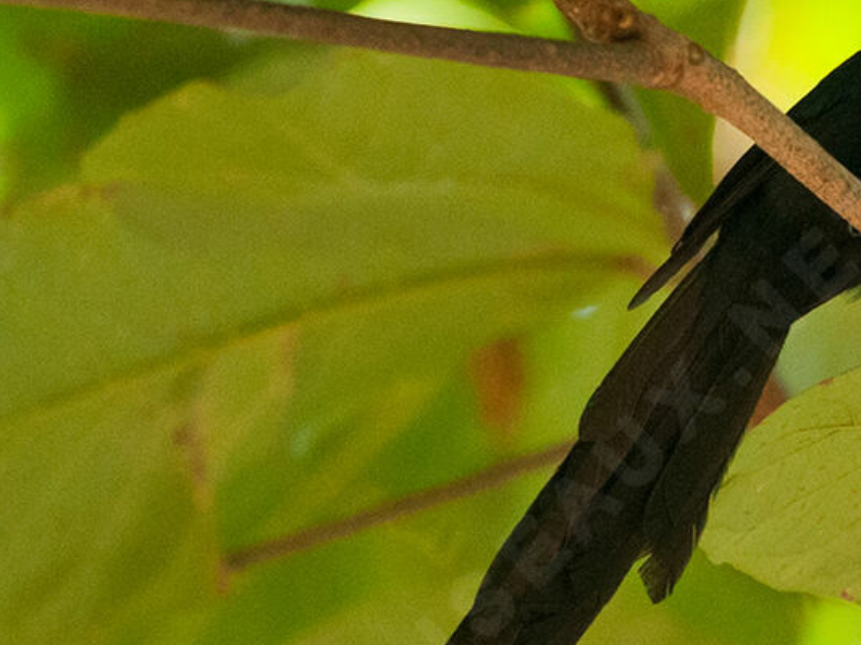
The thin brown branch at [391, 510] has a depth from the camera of 72.0 cm.
